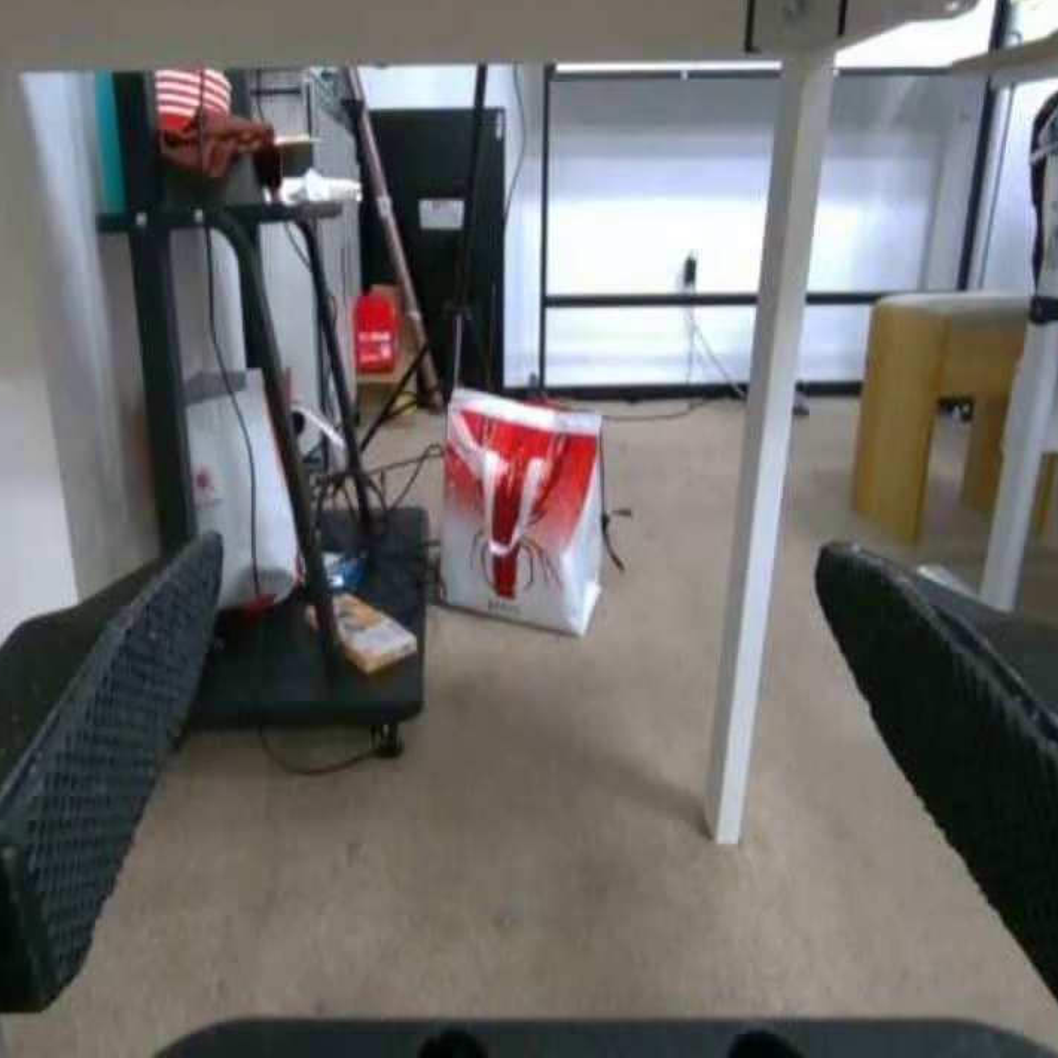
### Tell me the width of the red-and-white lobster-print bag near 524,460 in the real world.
1 ft

